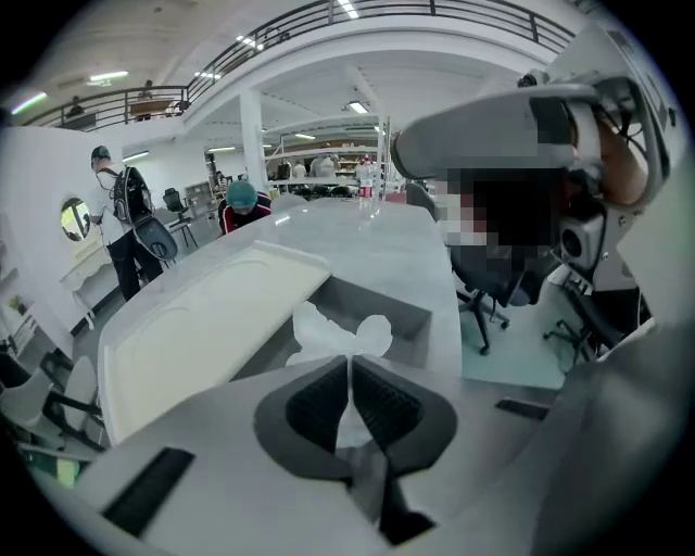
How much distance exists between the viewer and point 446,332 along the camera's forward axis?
19.5cm

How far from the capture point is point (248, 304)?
0.145 meters

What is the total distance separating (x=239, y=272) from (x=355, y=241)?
1.006ft

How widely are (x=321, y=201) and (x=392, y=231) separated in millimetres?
596

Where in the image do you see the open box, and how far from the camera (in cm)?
[383, 311], 19.5 cm

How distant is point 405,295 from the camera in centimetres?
25.7

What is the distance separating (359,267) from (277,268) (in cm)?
17.5

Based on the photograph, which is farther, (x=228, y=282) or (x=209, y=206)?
(x=209, y=206)

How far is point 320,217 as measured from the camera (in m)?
0.622

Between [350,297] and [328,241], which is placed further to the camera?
[328,241]

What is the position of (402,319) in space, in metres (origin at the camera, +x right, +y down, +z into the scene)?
(0.066, 0.050, 0.186)

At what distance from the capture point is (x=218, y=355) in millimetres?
101

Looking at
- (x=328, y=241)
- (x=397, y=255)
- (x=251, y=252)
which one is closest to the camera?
(x=251, y=252)

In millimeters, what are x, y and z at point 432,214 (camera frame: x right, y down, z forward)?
(610, -455, 1049)

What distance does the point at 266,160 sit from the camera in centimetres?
224.6

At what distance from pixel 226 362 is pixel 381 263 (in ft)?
1.002

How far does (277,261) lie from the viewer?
0.204 metres

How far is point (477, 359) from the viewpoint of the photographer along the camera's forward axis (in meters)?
0.820

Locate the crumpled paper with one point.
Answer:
(337, 332)
